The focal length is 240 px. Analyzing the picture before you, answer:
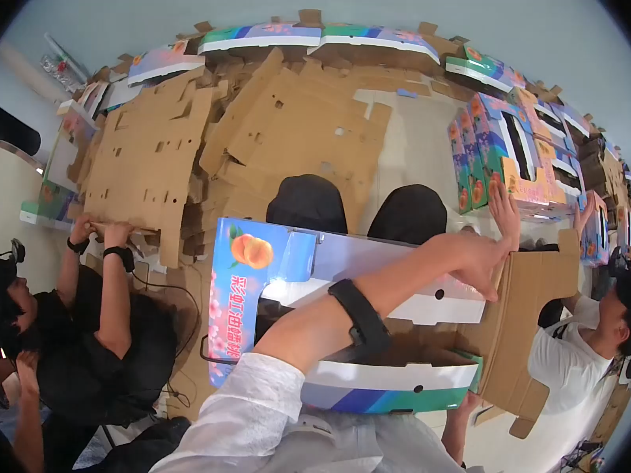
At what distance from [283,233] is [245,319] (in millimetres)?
119

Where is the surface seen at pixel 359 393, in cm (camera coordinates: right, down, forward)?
(6.0, 21.0, 27.2)

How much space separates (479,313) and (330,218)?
0.282m

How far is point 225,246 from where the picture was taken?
28.3 cm

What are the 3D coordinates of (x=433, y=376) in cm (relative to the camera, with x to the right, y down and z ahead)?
(16.2, 19.0, 26.1)

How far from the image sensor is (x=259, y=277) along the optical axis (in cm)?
28.1

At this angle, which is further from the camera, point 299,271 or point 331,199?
point 331,199

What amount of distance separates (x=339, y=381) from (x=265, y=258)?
0.187 m

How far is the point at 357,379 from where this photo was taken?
10.67 inches

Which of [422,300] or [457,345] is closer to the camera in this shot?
[422,300]

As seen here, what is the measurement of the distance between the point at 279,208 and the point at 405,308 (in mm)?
261

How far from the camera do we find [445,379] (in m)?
0.260

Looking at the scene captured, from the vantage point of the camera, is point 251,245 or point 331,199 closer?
point 251,245

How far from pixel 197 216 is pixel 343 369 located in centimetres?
67.8

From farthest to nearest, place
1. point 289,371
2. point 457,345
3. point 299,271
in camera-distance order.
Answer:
point 457,345, point 299,271, point 289,371

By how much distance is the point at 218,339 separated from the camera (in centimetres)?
28.3

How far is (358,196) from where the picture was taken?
0.784m

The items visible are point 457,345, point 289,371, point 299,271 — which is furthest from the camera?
point 457,345

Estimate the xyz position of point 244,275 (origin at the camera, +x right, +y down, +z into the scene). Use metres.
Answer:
(-0.085, 0.047, 0.282)

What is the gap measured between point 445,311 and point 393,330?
0.105 metres

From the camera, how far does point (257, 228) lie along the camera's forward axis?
0.280m

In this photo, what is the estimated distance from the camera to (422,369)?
0.863 feet

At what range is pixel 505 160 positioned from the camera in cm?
52.9
